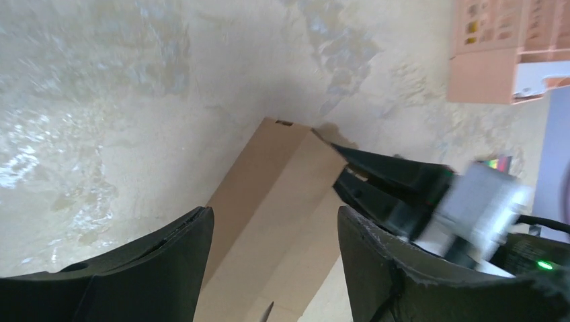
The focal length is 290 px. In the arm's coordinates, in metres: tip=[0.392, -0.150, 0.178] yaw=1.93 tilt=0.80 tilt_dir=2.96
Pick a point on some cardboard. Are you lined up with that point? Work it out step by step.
Cardboard: pixel (275, 202)
Going straight down, the gripper lands at: (205, 165)
Error right in the picture ≈ 0.033 m
Error up in the picture ≈ -0.018 m
Picture right, in the arm's axes = (cos(yaw), sin(yaw)) = (cos(1.93), sin(1.93)) = (-0.352, 0.936)
Picture up, in the arm's axes = (-sin(yaw), cos(yaw)) = (-0.936, -0.352)
Move = error right · picture right + error up · picture up = 0.033 · (-0.352, 0.936) + (-0.018) · (-0.936, -0.352) = (0.005, 0.037) m
Target = tip + move = (0.392, -0.150) + (0.005, 0.037) = (0.397, -0.113) m
Length of the move = √(0.005² + 0.037²) = 0.037 m
Lined up (within 0.02 m)? 0.037 ≥ 0.02, so no
